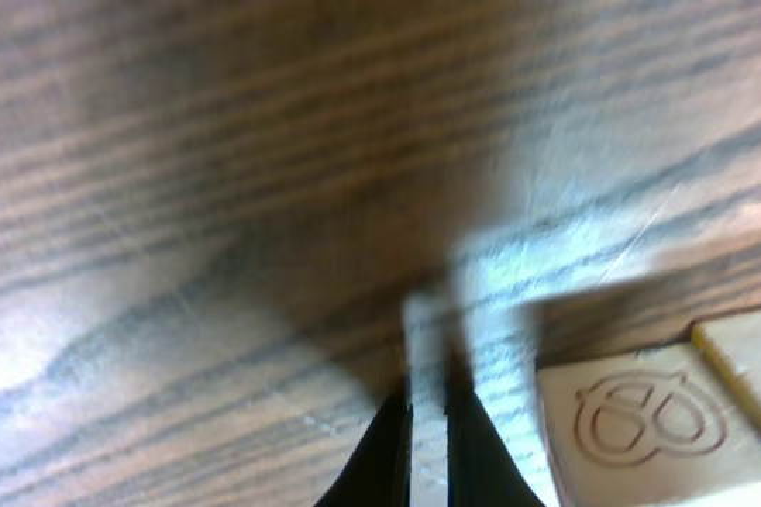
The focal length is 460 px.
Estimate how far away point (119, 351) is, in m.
0.084
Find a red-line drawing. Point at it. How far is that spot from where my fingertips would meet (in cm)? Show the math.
Where the fingertips would meet: at (416, 416), depth ≈ 9.5 cm
Red-line drawing: at (647, 414), depth ≈ 7.8 cm
Ahead = object depth − fingertip depth = 7.8 − 9.5 = -1.7 cm
Right of the fingertips ≈ 4.0 cm
Down from the fingertips ≈ -0.6 cm
Straight-line distance = √(ahead² + right² + down²) = √((-1.7)² + 4.0² + (-0.6)²) = 4.4 cm
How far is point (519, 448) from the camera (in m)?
0.105
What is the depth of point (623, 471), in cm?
7.2
